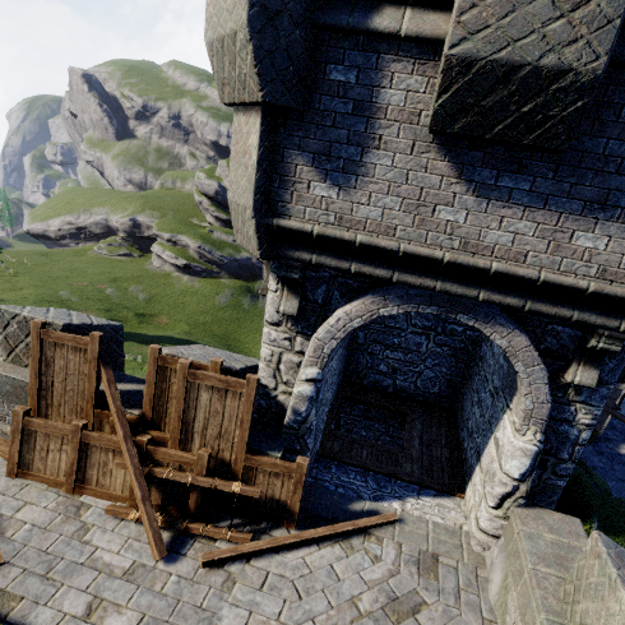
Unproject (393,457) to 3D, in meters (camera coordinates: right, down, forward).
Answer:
(1.63, 2.91, 7.99)

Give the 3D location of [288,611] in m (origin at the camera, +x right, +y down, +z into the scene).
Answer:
(-0.29, 3.72, 4.92)

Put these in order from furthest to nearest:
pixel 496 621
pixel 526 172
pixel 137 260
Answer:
1. pixel 137 260
2. pixel 496 621
3. pixel 526 172

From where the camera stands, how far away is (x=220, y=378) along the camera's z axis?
586 centimetres

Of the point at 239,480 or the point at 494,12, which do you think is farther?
the point at 239,480

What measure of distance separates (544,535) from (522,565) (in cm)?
58

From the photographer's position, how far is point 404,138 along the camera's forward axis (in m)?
4.52

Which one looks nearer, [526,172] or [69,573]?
[526,172]

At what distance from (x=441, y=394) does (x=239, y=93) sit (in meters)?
8.01

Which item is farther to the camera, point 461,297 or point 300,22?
point 461,297

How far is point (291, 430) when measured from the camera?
630cm

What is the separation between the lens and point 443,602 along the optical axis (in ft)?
17.4

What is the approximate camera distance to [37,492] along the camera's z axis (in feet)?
20.0

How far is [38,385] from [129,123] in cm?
8896

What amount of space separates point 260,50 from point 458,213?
105 inches

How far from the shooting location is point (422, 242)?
15.7 ft

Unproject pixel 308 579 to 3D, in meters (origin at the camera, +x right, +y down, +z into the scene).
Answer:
(-0.05, 3.60, 5.33)

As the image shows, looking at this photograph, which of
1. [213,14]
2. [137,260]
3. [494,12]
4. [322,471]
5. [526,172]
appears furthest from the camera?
[137,260]

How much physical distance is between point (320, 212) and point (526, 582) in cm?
517

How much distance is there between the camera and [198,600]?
16.1 feet

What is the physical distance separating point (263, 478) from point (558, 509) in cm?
465

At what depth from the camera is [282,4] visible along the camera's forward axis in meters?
4.18

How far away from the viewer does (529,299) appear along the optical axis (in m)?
4.75
